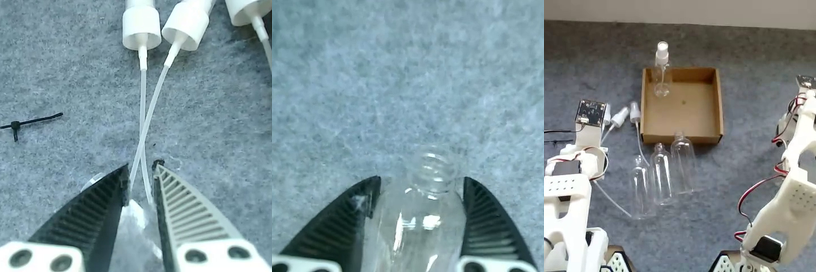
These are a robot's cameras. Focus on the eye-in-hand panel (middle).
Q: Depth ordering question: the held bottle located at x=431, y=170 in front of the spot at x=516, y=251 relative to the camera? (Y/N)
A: N
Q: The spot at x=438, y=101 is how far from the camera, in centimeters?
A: 11.2
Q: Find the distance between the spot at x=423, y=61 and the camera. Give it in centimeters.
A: 10.6
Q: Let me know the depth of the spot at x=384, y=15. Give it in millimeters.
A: 100
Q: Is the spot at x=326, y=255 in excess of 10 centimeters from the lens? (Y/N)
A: N
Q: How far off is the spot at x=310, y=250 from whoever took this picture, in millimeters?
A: 79
